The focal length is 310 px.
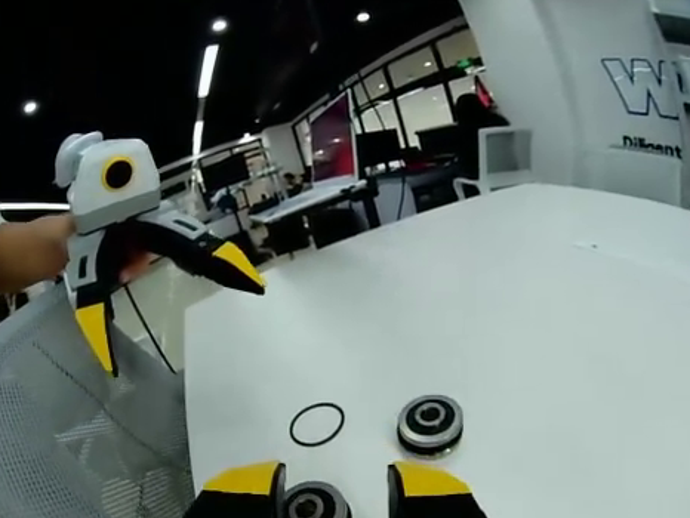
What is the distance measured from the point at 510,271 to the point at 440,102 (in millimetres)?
3423

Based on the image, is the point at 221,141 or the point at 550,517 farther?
the point at 221,141

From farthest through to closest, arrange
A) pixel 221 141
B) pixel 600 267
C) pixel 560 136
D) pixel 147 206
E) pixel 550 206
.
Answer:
pixel 221 141
pixel 560 136
pixel 550 206
pixel 600 267
pixel 147 206

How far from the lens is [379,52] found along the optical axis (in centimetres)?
330.6

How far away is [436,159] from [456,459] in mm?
2281

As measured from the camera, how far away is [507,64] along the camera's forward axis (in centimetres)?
178.1

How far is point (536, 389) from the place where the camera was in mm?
182

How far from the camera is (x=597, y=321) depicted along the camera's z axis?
225mm

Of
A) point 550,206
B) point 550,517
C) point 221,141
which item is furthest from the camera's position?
point 221,141

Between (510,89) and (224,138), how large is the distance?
13.839 ft

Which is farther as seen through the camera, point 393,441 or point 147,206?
point 147,206

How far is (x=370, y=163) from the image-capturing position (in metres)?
2.40

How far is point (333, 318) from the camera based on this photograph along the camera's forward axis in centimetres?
36.2

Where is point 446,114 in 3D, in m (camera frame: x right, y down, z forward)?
(1.124, -1.656, 3.134)

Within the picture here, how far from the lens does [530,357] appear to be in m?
0.21

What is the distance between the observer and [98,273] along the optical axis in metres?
0.17

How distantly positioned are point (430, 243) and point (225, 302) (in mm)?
373

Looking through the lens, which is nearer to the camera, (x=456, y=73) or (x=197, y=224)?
(x=197, y=224)

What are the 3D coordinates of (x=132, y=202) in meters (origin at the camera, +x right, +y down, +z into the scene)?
(-0.167, -0.052, 0.205)

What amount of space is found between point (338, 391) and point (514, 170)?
6.049ft

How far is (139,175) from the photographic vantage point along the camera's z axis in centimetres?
20.3

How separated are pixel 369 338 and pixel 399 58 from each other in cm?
403.8

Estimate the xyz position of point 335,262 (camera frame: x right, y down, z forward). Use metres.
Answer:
(-0.017, 0.007, 0.558)
